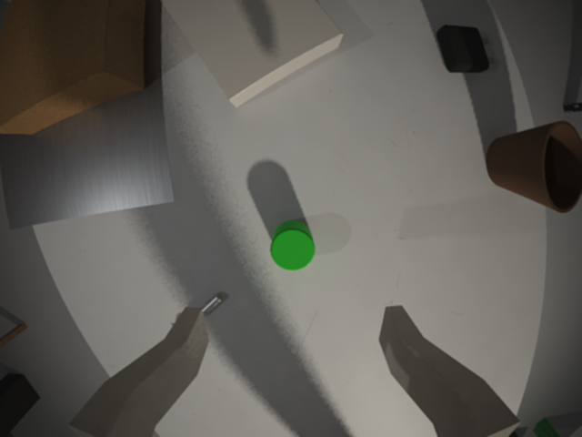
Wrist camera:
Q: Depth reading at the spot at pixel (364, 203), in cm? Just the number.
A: 23.7
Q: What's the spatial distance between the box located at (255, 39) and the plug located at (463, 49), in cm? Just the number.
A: 18.5
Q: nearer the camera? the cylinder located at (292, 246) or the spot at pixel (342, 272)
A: cylinder located at (292, 246)
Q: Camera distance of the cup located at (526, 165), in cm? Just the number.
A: 16.1
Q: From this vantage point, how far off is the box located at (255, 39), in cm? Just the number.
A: 18.2
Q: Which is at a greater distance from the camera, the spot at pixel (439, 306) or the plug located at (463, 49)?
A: spot at pixel (439, 306)
